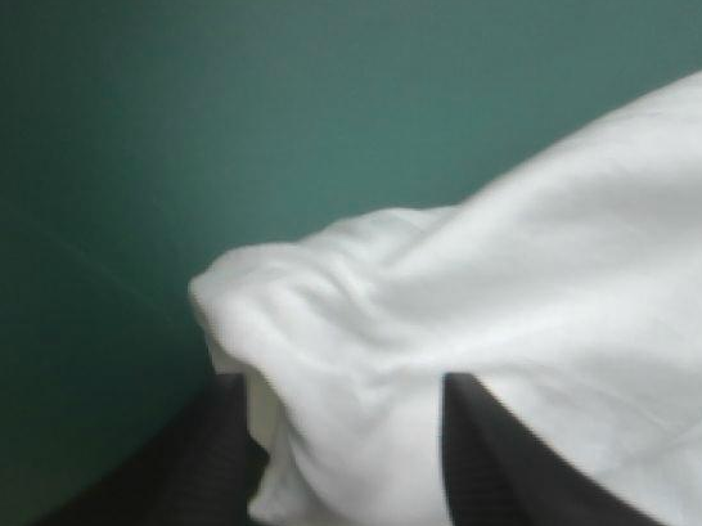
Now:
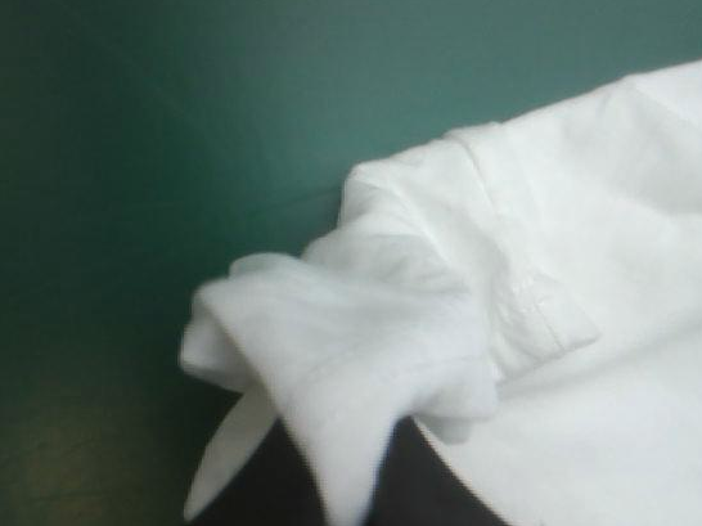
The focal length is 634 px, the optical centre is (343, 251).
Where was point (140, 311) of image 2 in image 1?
[106, 472]
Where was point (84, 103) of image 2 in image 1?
[36, 289]
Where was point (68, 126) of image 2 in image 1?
[24, 311]
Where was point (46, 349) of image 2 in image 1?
[22, 522]
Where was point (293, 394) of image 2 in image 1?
moved
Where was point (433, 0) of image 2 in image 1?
[332, 159]
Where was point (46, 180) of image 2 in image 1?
[8, 364]
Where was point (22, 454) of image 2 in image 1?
out of view
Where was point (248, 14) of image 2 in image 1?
[176, 191]
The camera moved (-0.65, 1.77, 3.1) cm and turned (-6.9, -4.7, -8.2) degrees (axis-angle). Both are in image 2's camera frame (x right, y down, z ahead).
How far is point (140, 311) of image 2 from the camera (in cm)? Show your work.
In image 1: (106, 472)
Lens distortion: small
With the camera's turn undone = (106, 472) rotated by (6.9, 4.7, 8.2) degrees = (148, 355)
Parallax in y = 355 − 311 = 44 px
Pixels from centre = 355 − 251 = 104 px
Depth = (focal length × move down − pixels from centre × move ahead) / parallax = (634 × 1.77 − 104 × 3.1) / 44 = (1122.18 − 322.4) / 44 = 799.78 / 44 = 18.2 cm
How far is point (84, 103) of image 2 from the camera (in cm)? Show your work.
In image 1: (36, 289)
Lens distortion: small
With the camera's turn undone = (36, 289) rotated by (6.9, 4.7, 8.2) degrees = (100, 174)
Parallax in y = 174 − 103 = 71 px
Pixels from centre = 174 − 251 = -77 px
Depth = (focal length × move down − pixels from centre × move ahead) / parallax = (634 × 1.77 − (-77) × 3.1) / 71 = (1122.18 − (-238.7)) / 71 = 1360.88 / 71 = 19.2 cm
